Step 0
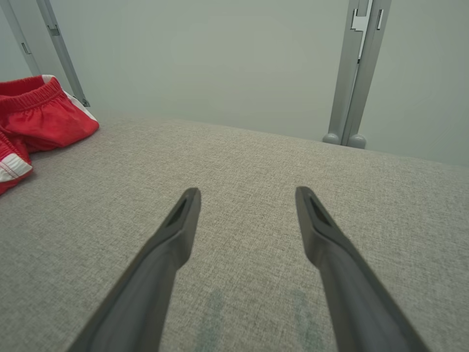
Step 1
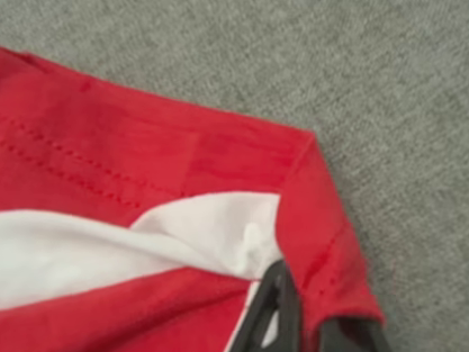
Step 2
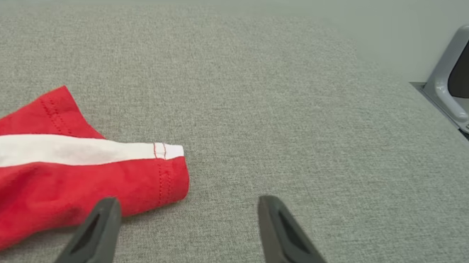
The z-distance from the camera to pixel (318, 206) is twenty-one centimetres.
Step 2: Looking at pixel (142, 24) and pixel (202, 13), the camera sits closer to pixel (142, 24).
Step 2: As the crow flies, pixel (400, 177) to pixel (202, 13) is twenty-seven centimetres.
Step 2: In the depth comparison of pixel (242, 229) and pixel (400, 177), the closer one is pixel (242, 229).
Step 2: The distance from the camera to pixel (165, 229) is seventeen centimetres.
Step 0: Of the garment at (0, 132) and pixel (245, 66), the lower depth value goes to the garment at (0, 132).
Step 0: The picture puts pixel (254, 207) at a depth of twenty centimetres.
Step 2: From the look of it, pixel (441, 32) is ninety-five centimetres from the camera.
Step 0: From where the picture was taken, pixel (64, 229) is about nineteen centimetres away.
